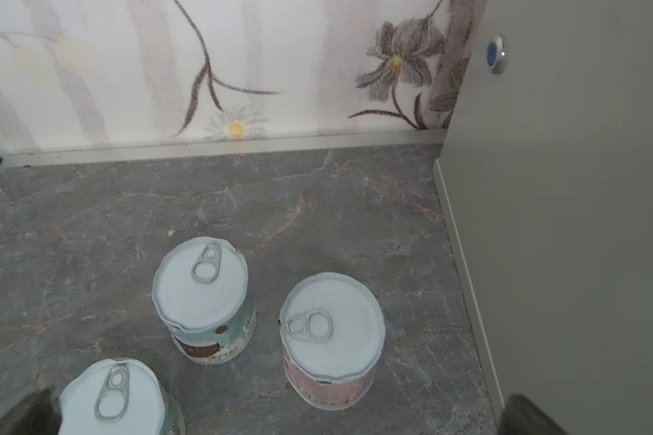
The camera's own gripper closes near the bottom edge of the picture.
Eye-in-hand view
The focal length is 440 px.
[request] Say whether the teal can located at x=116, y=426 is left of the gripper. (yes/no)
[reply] Yes.
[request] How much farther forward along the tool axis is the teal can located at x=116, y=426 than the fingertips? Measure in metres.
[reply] 0.119 m.
